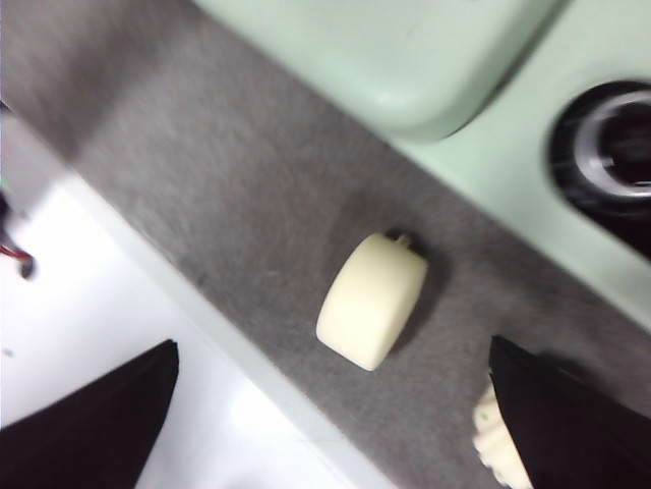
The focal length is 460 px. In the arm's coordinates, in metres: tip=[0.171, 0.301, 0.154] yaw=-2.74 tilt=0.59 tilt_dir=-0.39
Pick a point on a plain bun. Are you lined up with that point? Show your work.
Plain bun: pixel (371, 301)
Spot straight below the gripper: (438, 310)
Error right in the image ≈ -0.022 m
Error up in the image ≈ 0.006 m
Image right, in the arm's axes = (cos(yaw), sin(yaw)) = (cos(-2.74), sin(-2.74)) = (-0.920, -0.391)
Image up, in the arm's axes = (-sin(yaw), cos(yaw)) = (0.391, -0.920)
Move = error right × image right + error up × image up = -0.022 × (-0.920, -0.391) + 0.006 × (0.391, -0.920) = (0.023, 0.003) m
New position = tip + move = (0.171, 0.301) + (0.023, 0.003) = (0.194, 0.304) m
Distance to move = √(0.023² + 0.003²) = 0.023 m
Lined up (within 0.02 m)? 0.023 ≥ 0.02, so no
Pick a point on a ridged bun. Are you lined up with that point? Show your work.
Ridged bun: pixel (498, 441)
Spot straight below the gripper: (438, 310)
Error right in the image ≈ 0.030 m
Error up in the image ≈ -0.057 m
Image right, in the arm's axes = (cos(yaw), sin(yaw)) = (cos(-2.74), sin(-2.74)) = (-0.920, -0.391)
Image up, in the arm's axes = (-sin(yaw), cos(yaw)) = (0.391, -0.920)
Move = error right × image right + error up × image up = 0.030 × (-0.920, -0.391) + (-0.057) × (0.391, -0.920) = (-0.050, 0.041) m
New position = tip + move = (0.171, 0.301) + (-0.050, 0.041) = (0.121, 0.342) m
Distance to move = √((-0.050)² + 0.041²) = 0.065 m
Lined up (within 0.02 m)? 0.065 ≥ 0.02, so no
